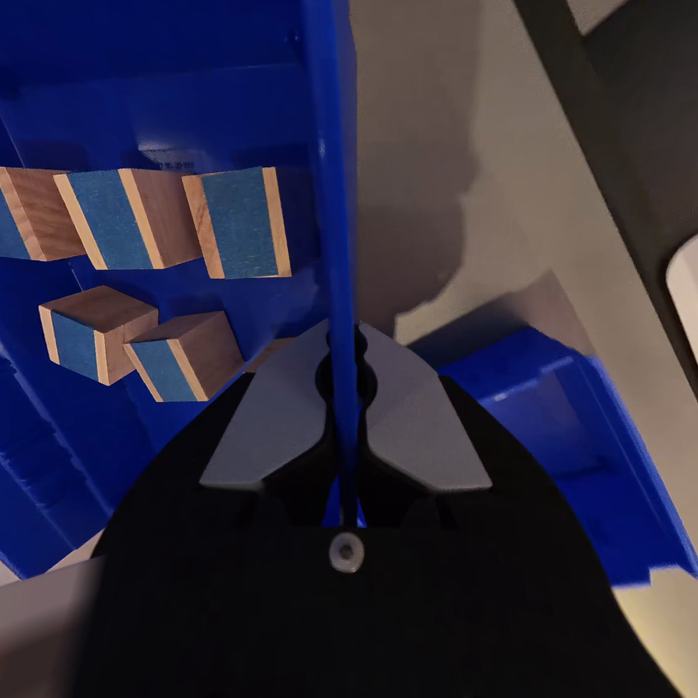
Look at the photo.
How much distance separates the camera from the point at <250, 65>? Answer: It's roughly 12.2 centimeters from the lens.
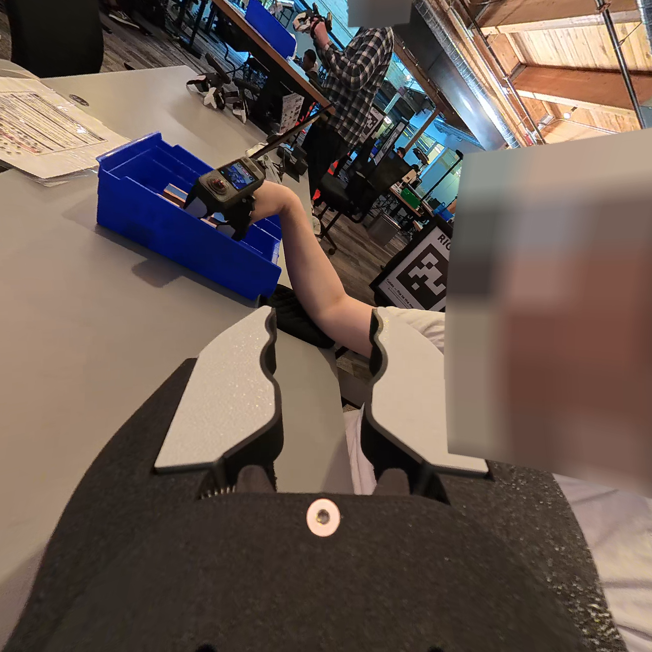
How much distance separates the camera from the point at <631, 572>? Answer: It's roughly 22.0 centimeters from the lens.
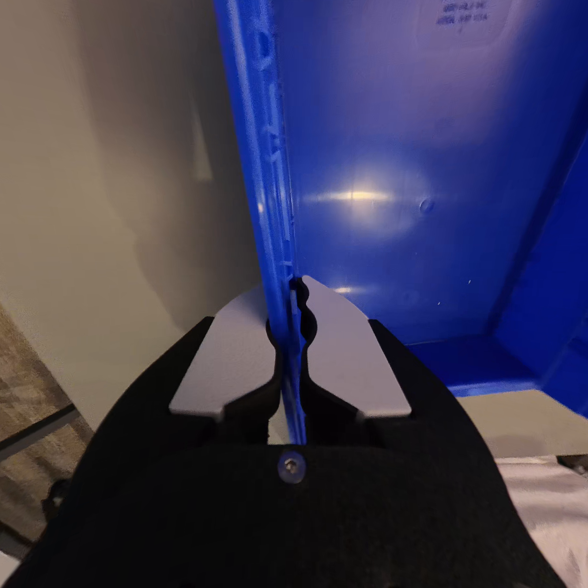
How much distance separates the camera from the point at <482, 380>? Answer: It's roughly 20.3 centimeters from the lens.
